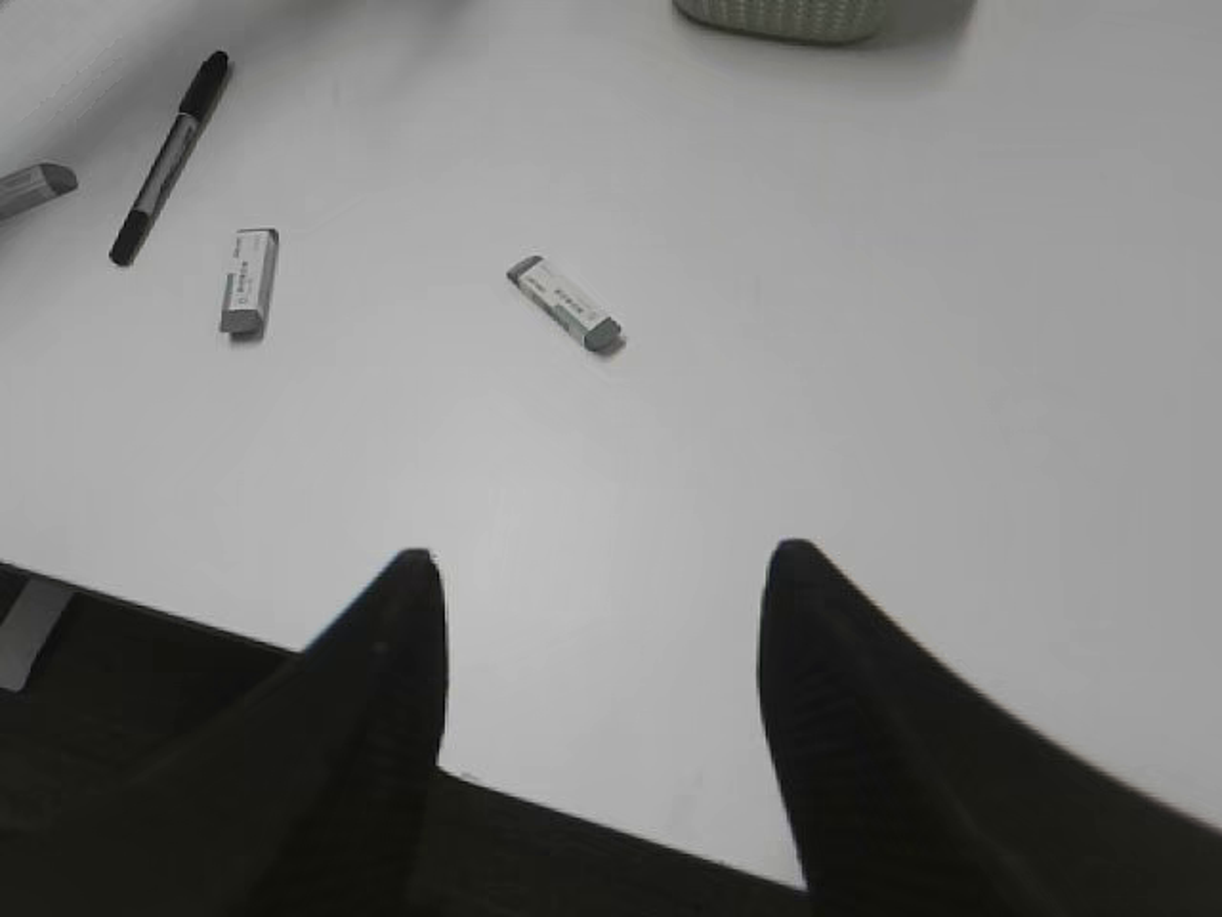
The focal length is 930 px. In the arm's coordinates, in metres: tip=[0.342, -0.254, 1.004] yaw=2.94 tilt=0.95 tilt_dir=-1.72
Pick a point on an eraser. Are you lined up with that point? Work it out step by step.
Eraser: at (252, 262)
Where the gripper would land if it went straight down: (651, 832)
Error right in the picture ≈ -0.169 m
Error up in the picture ≈ 0.240 m
Picture right, in the arm's axes = (cos(yaw), sin(yaw)) = (cos(2.94), sin(2.94)) = (-0.980, 0.200)
Picture up, in the arm's axes = (-sin(yaw), cos(yaw)) = (-0.200, -0.980)
Move = error right * picture right + error up * picture up = -0.169 * (-0.980, 0.200) + 0.240 * (-0.200, -0.980) = (0.118, -0.269) m
Target = tip + move = (0.342, -0.254) + (0.118, -0.269) = (0.460, -0.523) m
Length of the move = sqrt(0.118^2 + (-0.269)^2) = 0.294 m
Lined up (within 0.02 m)? 0.294 >= 0.02, so no
